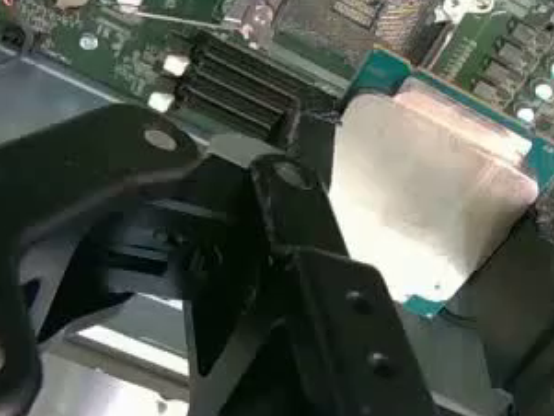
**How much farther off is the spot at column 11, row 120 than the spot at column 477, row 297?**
166 millimeters

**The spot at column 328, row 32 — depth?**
322 millimeters

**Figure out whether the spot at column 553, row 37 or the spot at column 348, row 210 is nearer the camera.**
the spot at column 348, row 210

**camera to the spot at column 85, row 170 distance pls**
92 millimeters

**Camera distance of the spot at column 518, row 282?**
136 millimeters

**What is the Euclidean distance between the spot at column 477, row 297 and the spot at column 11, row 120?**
229 millimeters

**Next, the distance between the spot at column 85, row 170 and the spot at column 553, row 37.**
275 millimeters

